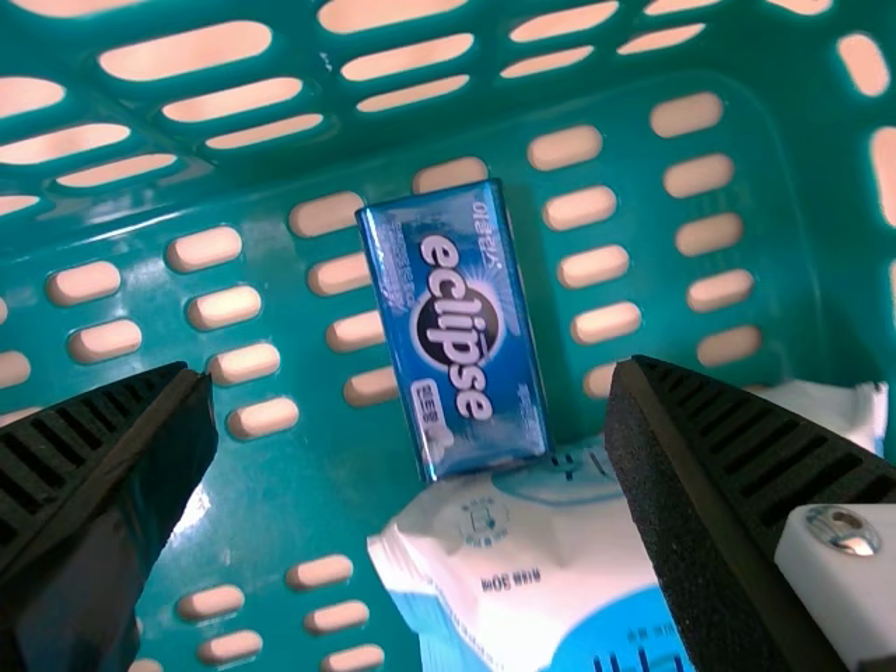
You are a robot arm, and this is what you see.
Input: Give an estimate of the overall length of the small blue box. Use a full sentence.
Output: Physically, the small blue box is about 7.6 cm in length.
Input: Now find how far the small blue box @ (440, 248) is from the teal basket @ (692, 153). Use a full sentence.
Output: Measured in 3D, the distance from the teal basket @ (692, 153) to the small blue box @ (440, 248) is 8.4 cm.
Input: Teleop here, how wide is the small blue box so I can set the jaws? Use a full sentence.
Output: From the image, the width of the small blue box is estimated at 3.7 cm.
